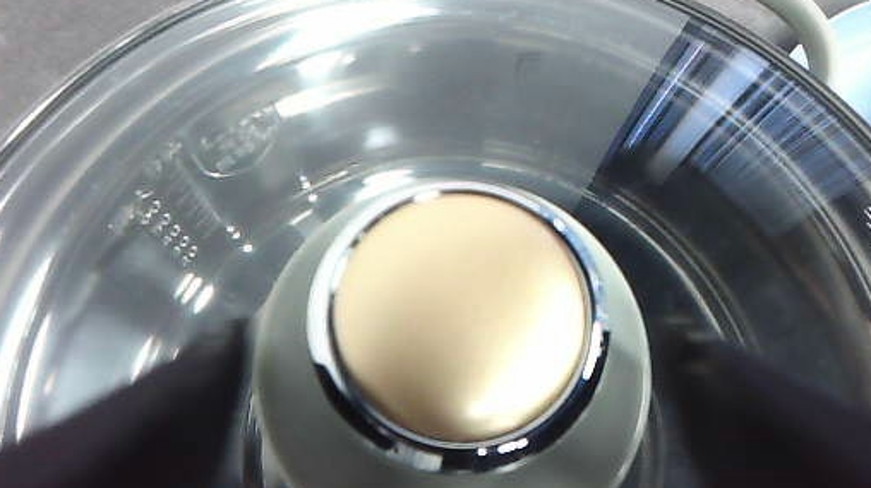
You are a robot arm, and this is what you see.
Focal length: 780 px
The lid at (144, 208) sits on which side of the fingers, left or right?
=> I'm going with left.
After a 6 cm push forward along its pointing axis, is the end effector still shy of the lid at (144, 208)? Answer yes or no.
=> yes
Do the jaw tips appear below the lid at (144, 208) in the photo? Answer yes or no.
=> Yes.
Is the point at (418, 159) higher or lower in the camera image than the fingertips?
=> The point at (418, 159) is higher in the camera image.
